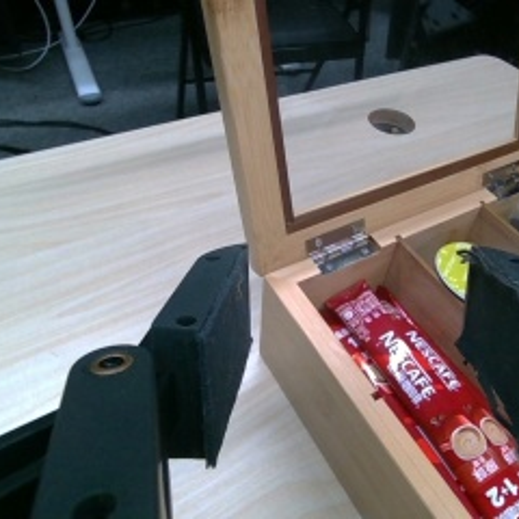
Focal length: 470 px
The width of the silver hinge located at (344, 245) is 20 millimetres.
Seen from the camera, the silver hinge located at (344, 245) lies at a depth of 254 millimetres.
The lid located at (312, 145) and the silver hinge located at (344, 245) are 56 millimetres apart.
